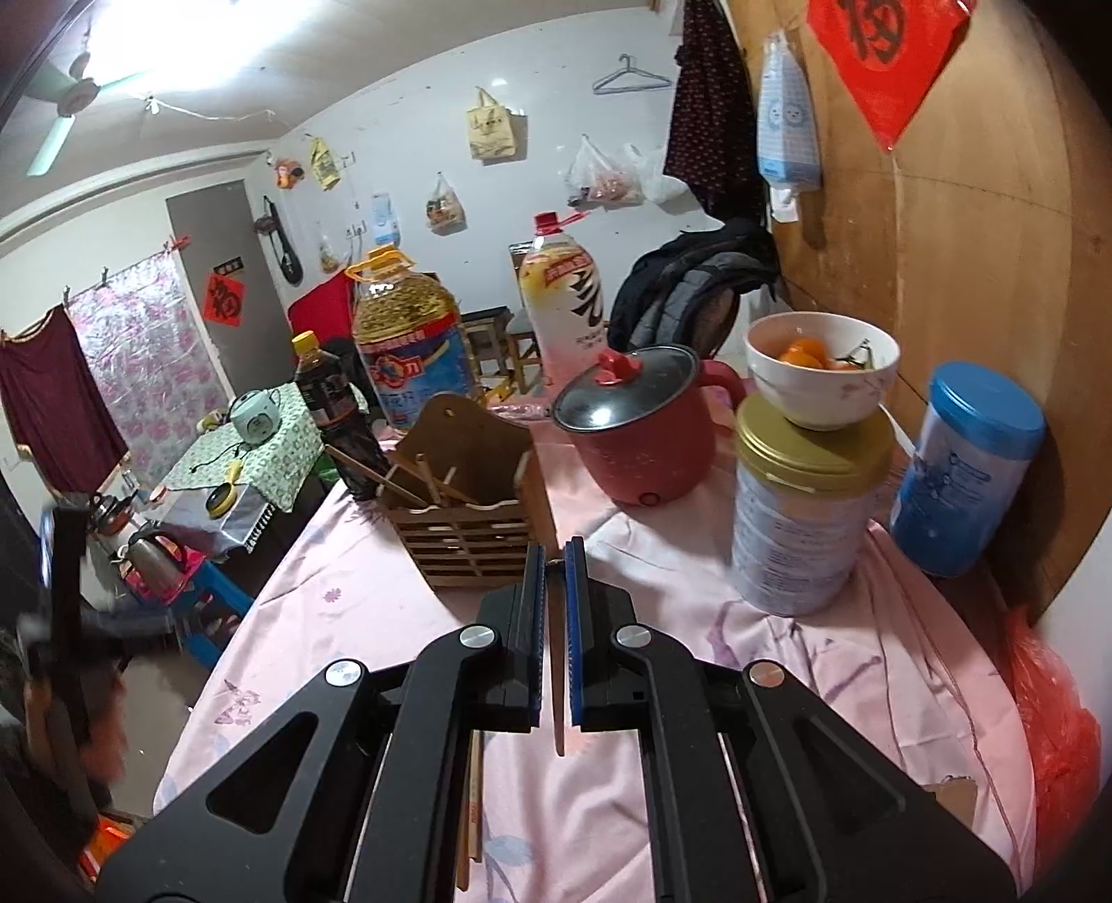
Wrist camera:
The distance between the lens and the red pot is 39.4 cm.
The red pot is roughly 18.5 cm across.
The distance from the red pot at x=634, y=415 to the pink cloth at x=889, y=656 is 32.5 cm.
